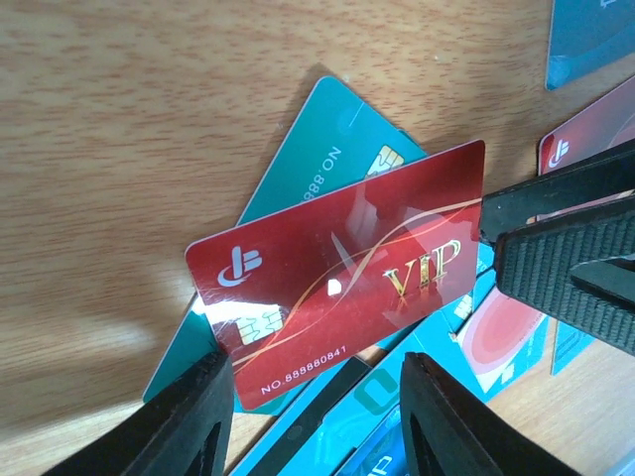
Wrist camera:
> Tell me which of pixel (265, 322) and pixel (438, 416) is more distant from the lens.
pixel (265, 322)
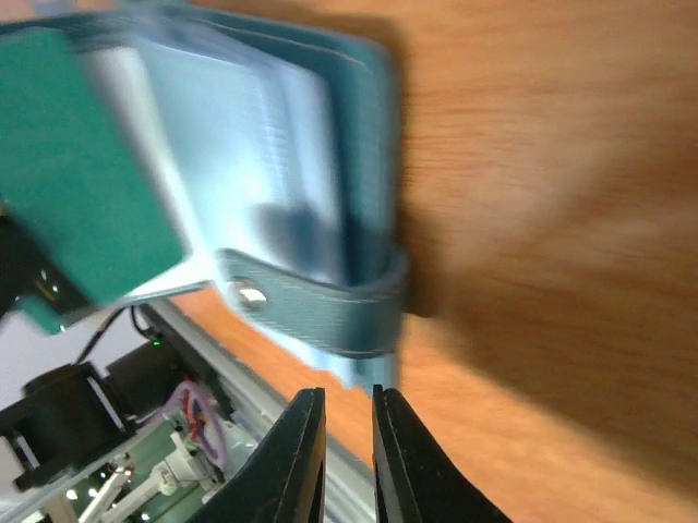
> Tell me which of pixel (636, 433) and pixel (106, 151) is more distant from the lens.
pixel (106, 151)
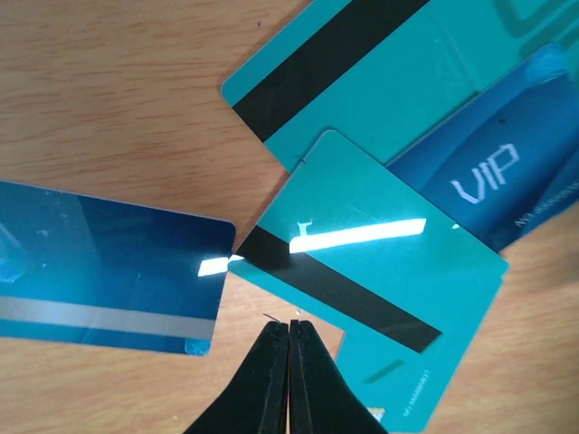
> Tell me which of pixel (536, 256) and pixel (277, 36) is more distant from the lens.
pixel (536, 256)
